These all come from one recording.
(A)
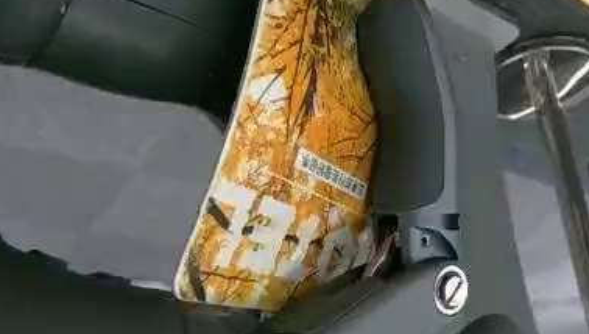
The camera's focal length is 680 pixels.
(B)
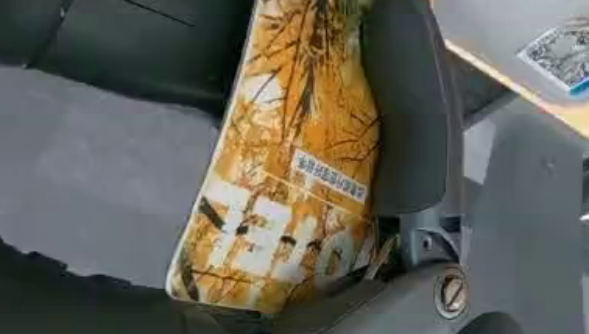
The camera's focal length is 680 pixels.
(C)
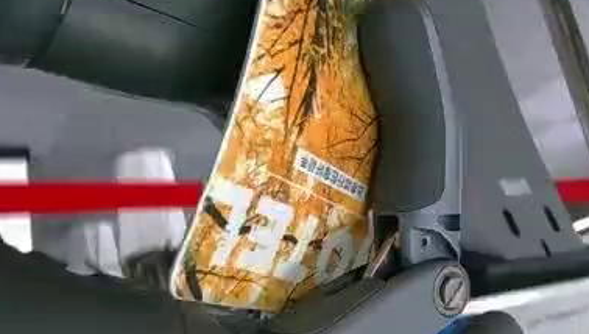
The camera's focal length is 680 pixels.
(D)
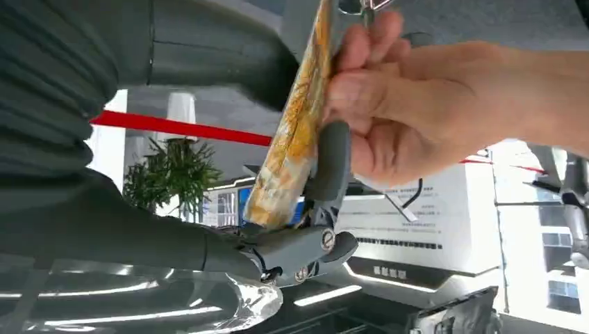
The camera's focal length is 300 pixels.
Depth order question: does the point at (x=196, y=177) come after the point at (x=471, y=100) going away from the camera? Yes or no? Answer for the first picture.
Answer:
yes
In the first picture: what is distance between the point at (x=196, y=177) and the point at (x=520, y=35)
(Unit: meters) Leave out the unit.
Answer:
1.12
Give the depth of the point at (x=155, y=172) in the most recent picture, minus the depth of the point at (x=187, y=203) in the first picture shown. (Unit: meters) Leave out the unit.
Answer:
0.51
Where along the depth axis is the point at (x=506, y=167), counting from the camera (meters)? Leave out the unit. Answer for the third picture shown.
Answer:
1.10
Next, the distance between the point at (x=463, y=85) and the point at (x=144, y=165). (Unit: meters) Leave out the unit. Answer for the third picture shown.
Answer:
2.17
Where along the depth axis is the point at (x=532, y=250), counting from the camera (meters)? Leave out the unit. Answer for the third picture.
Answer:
1.01
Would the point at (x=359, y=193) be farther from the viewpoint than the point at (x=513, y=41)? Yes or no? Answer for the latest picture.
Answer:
no
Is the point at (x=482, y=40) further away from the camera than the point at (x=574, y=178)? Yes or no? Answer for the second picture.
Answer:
no
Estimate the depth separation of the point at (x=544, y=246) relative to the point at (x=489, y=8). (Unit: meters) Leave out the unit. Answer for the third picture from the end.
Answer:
1.16
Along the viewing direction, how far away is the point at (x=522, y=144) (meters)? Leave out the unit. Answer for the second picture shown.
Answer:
1.41
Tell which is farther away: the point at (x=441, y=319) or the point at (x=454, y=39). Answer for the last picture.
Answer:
point at (x=441, y=319)
